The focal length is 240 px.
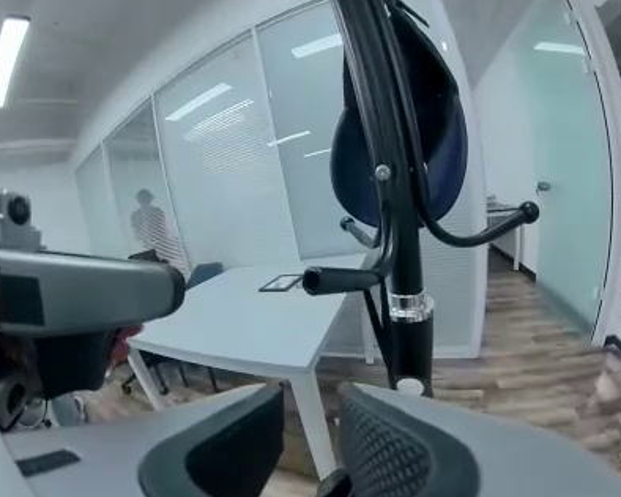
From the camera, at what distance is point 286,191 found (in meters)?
1.490

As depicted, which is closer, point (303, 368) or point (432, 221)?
point (432, 221)

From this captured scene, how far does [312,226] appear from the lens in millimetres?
1490

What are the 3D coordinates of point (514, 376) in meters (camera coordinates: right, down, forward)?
(1.238, 0.743, 1.045)

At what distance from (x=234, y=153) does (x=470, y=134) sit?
1.448 meters

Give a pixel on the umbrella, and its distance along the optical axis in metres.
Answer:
(440, 131), 0.202 metres

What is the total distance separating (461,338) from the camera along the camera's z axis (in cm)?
134.6

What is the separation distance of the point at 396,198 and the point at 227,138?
1655 millimetres

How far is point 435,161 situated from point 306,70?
4.789 ft

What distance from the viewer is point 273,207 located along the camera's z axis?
60.73 inches

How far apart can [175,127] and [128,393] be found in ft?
7.310

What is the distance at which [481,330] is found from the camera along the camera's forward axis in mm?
1278

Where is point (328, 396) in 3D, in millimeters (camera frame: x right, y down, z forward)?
(111, 881, 1252)

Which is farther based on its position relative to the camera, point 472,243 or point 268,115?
point 268,115

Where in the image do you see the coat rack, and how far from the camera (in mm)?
(386, 210), 192 mm

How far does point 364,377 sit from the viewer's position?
1.355 m

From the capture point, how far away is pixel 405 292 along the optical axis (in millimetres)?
207

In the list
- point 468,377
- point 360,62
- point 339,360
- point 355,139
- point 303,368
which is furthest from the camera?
point 339,360

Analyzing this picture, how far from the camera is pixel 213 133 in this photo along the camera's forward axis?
1556 mm
